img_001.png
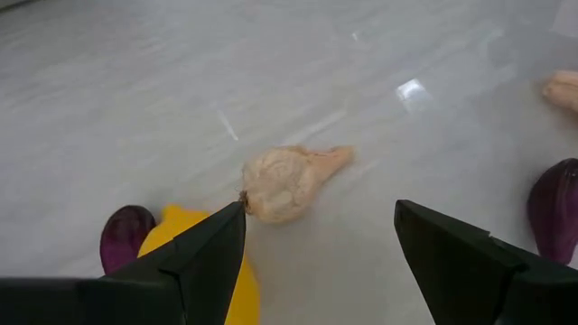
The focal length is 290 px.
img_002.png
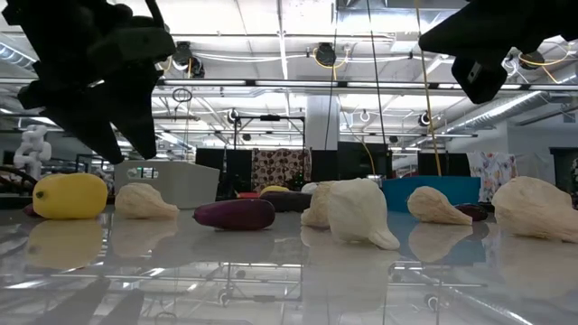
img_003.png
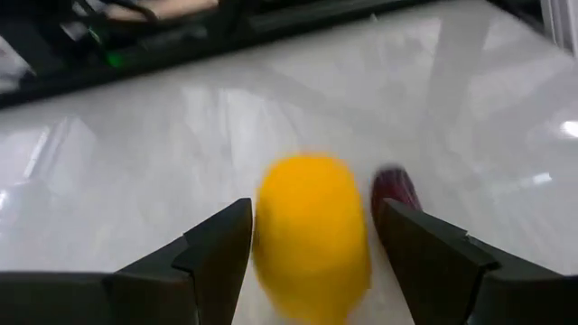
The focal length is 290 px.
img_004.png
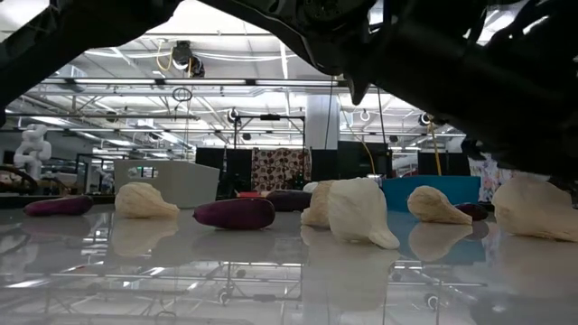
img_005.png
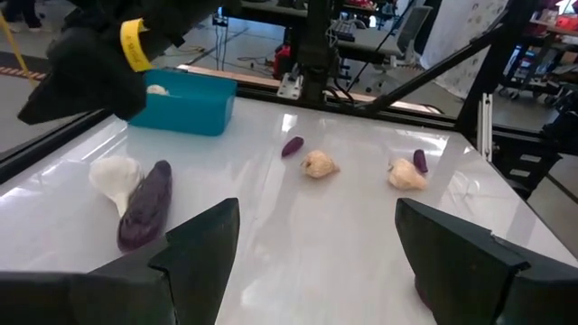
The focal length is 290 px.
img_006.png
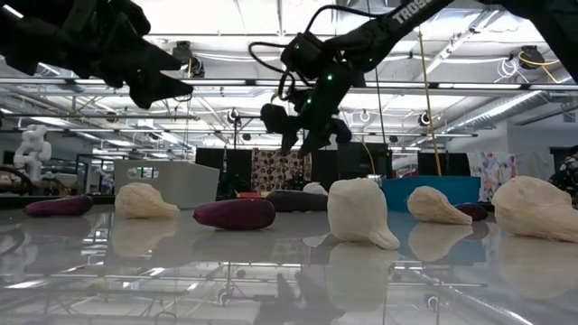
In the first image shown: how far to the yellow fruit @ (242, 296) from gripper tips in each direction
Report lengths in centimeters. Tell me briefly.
Travel 3 cm to the left, 5 cm down and 1 cm forward.

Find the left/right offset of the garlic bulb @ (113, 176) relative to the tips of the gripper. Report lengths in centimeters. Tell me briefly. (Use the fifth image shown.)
Around 21 cm to the left.

